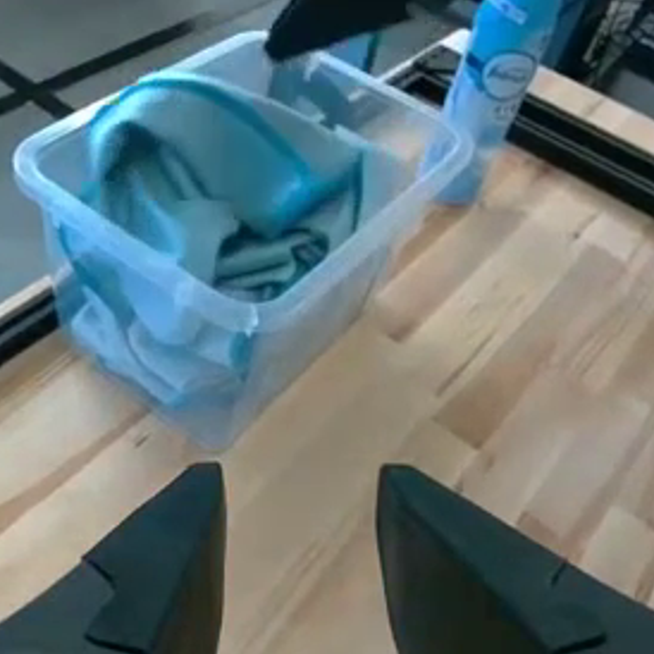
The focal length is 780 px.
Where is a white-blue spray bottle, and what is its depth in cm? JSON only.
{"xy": [523, 3], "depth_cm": 57.7}
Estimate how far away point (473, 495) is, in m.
0.506
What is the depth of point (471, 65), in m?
0.625
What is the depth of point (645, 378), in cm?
60.0
